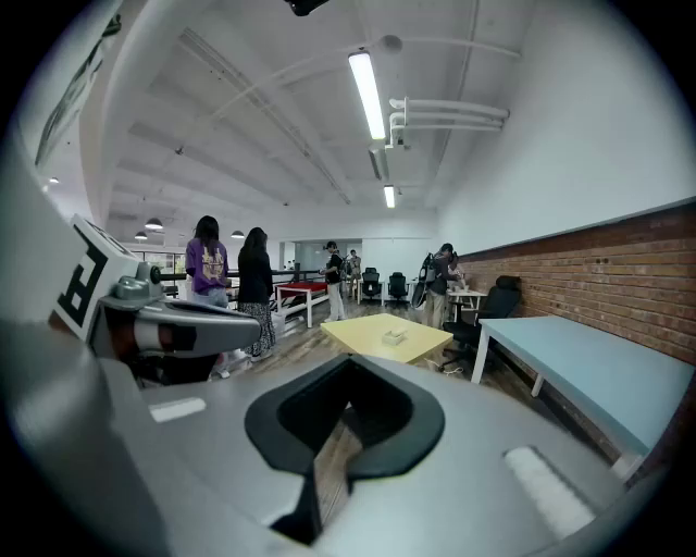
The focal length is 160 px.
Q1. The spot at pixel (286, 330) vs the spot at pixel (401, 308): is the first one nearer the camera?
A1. yes

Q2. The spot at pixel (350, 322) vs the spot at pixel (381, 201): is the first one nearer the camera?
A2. yes

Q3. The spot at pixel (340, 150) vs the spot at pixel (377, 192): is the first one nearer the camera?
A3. yes

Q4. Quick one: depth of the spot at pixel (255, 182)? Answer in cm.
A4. 425cm

